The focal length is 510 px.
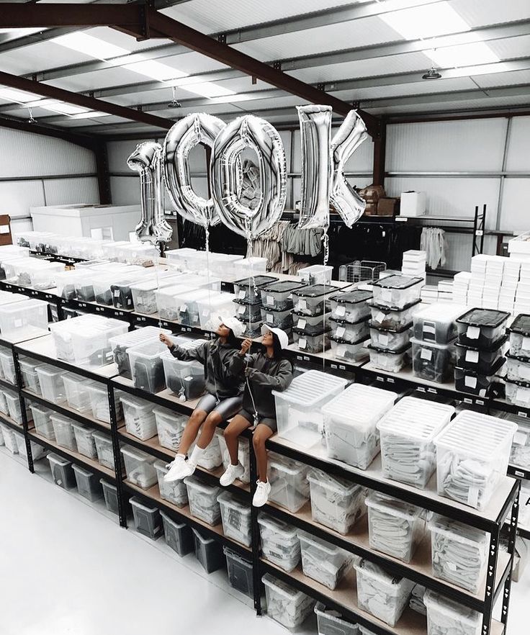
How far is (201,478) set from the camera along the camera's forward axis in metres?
3.76

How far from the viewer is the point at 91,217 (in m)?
12.7

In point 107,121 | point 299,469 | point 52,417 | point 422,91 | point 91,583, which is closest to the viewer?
point 299,469

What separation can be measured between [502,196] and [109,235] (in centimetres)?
940

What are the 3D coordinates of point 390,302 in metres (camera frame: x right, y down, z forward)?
(0.98, -0.12, 3.94)

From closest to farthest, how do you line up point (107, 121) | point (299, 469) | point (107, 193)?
point (299, 469) → point (107, 121) → point (107, 193)

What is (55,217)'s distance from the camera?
13.2 m

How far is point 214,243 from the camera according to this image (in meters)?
12.4

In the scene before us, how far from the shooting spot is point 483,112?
859 centimetres

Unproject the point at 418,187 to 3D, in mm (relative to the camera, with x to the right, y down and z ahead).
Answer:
(2914, -2475, 9617)

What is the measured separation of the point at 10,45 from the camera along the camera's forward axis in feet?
24.0

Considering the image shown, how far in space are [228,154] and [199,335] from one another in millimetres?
2340

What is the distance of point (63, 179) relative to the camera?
14.8 metres

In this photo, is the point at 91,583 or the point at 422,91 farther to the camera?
the point at 422,91

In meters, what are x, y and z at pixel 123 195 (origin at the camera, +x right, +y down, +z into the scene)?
(-4.33, -3.73, 15.45)

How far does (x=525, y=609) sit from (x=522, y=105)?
24.7 ft

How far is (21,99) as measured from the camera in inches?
437

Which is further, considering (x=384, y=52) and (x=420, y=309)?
(x=384, y=52)

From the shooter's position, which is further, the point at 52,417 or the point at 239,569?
the point at 52,417

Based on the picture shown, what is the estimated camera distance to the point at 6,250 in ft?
30.5

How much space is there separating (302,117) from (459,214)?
7154 millimetres

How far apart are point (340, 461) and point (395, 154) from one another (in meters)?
8.24

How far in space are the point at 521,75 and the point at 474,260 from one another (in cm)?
315
